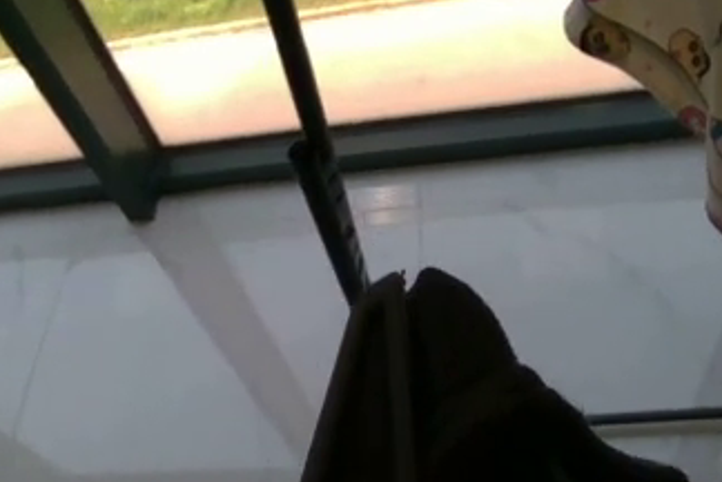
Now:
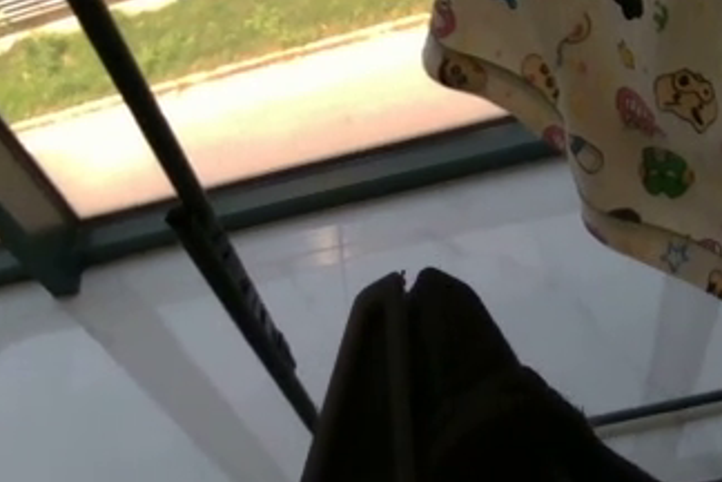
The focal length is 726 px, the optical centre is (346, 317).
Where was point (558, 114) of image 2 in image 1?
[699, 95]
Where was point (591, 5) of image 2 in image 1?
out of view
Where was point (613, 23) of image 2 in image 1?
out of view
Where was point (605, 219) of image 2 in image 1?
out of view
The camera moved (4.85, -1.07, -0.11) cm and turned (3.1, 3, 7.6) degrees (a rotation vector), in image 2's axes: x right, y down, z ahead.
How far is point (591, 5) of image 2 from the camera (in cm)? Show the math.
Same point in image 1: out of view, so can't triangulate
Depth ≈ 45.4 cm
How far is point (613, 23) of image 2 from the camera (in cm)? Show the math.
Same point in image 1: out of view, so can't triangulate
Depth ≈ 44.9 cm
